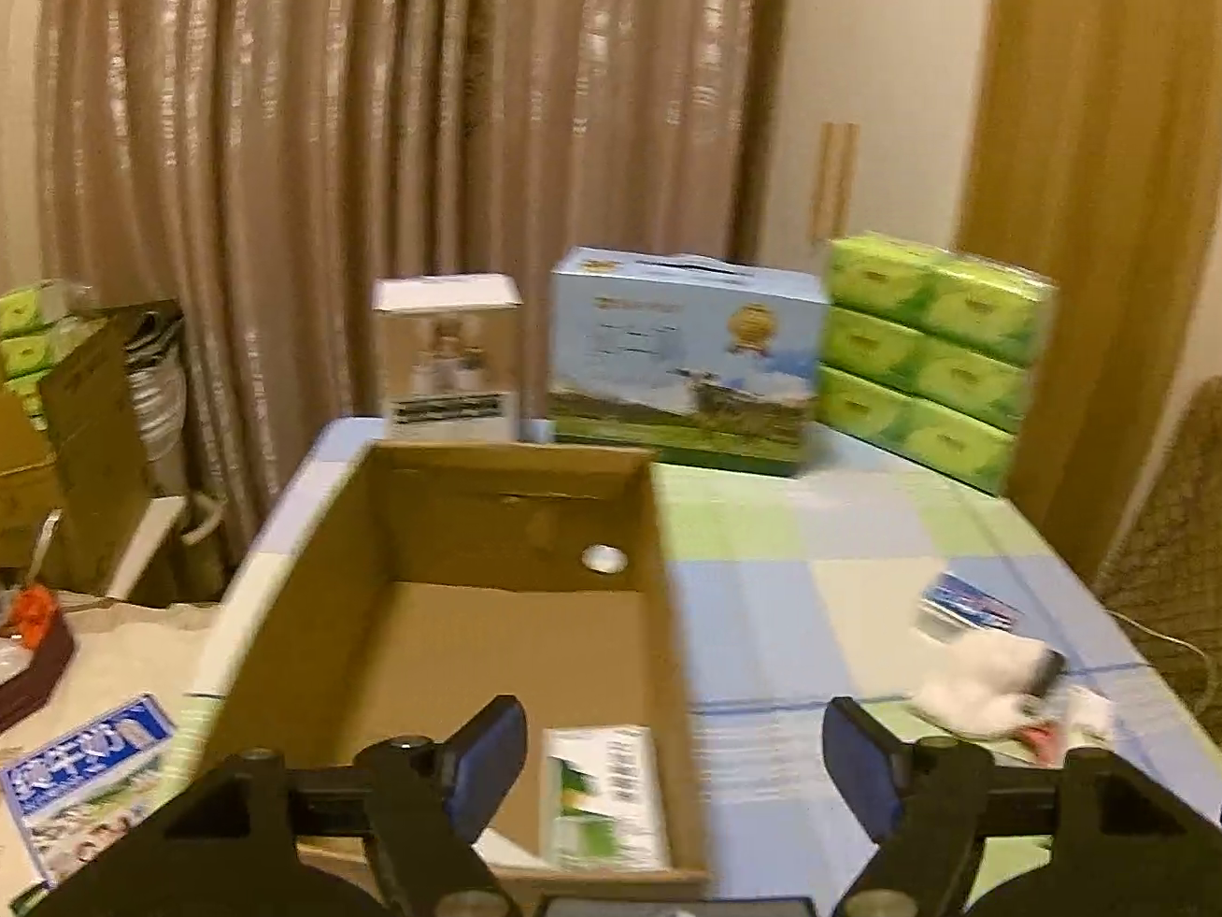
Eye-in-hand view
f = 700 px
Query: i wonder if the carton at [688, 357] is wider than 70 centimetres
Result: no
Query: Camera-wise, the carton at [688, 357] or the cardboard box at [439, 589], which is closer?
Result: cardboard box
Query: What's the length of the vector from the carton at [688, 357] to the cardboard box at [439, 589]? (in centimetres) Roughly is fine.
Result: 34
